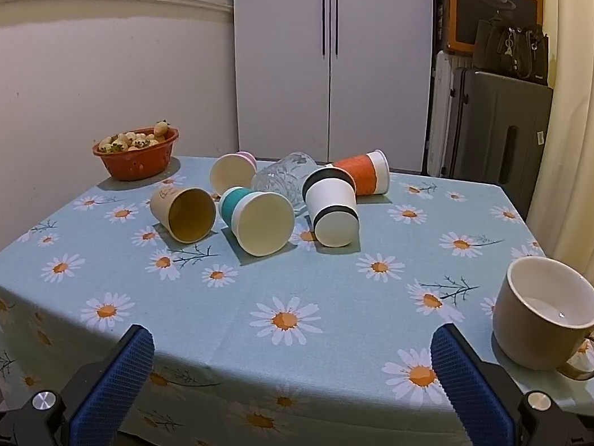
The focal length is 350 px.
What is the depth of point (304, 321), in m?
0.314
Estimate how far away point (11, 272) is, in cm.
36.7
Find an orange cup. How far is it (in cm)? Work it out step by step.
Position in the image: (370, 170)
Opposite edges: (358, 155), (369, 195)
Span in pixels = √((369 - 358)² + (195 - 155)²) = 41 px
Physical span ≈ 6.4 cm
Depth = focal length × physical span / span in pixels = 350 × 6.4 / 41 = 54.6 cm
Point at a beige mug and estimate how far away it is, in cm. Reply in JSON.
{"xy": [524, 316], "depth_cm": 21.9}
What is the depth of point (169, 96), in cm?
124.5
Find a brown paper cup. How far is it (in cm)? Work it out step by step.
Position in the image: (185, 211)
Opposite edges: (183, 188), (183, 243)
Span in pixels = 243 - 188 = 55 px
Physical span ≈ 6.9 cm
Depth = focal length × physical span / span in pixels = 350 × 6.9 / 55 = 43.9 cm
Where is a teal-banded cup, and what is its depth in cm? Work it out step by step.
Position in the image: (260, 219)
Opposite edges: (249, 253), (260, 192)
Span in pixels = √((260 - 249)² + (253 - 192)²) = 62 px
Physical span ≈ 7.2 cm
Depth = focal length × physical span / span in pixels = 350 × 7.2 / 62 = 40.6 cm
